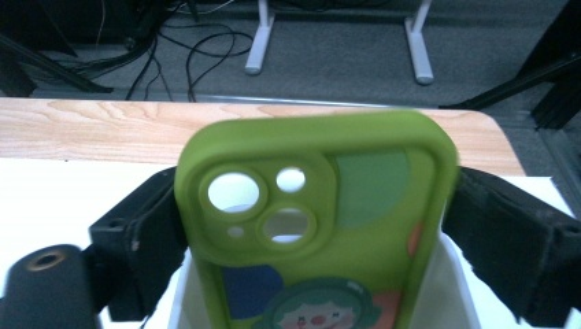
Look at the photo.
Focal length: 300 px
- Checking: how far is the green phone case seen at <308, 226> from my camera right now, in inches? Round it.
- 3 in
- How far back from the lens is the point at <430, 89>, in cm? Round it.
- 131 cm
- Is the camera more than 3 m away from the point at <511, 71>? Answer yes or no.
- no
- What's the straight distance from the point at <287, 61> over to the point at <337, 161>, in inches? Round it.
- 57 in
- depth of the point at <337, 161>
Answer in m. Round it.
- 0.07 m
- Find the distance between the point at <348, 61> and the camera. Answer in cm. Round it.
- 142 cm
